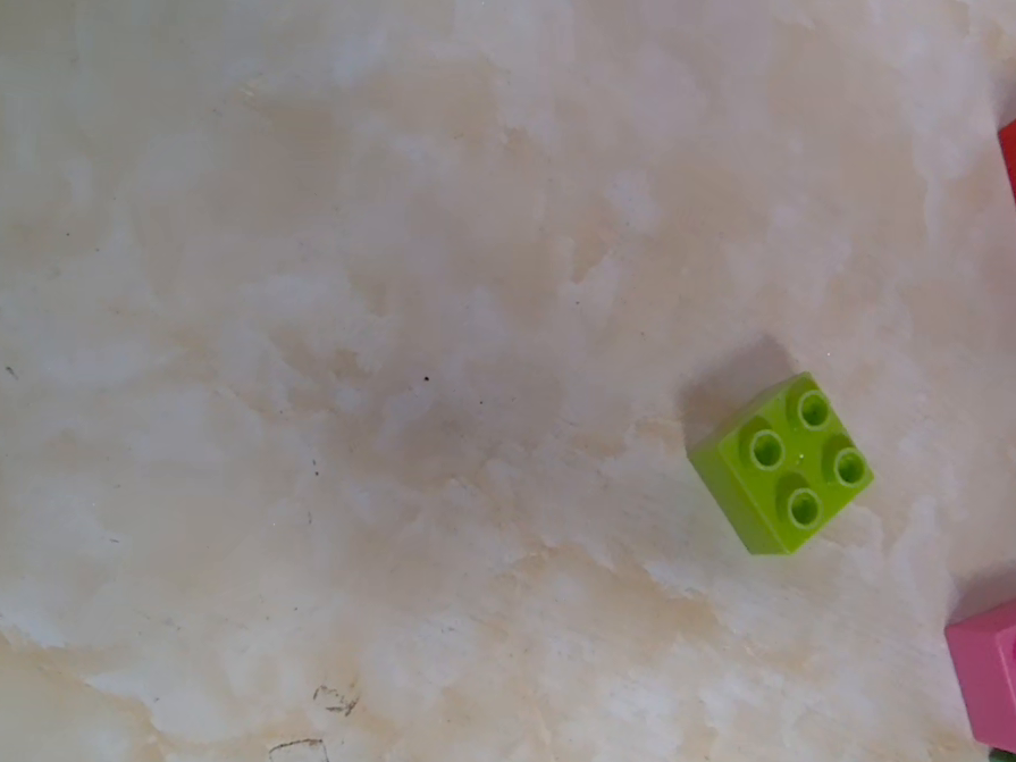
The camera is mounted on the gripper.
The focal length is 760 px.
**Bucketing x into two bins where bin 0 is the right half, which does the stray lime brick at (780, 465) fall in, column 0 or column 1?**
Column 0

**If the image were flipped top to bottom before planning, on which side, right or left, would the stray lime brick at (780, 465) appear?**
Right

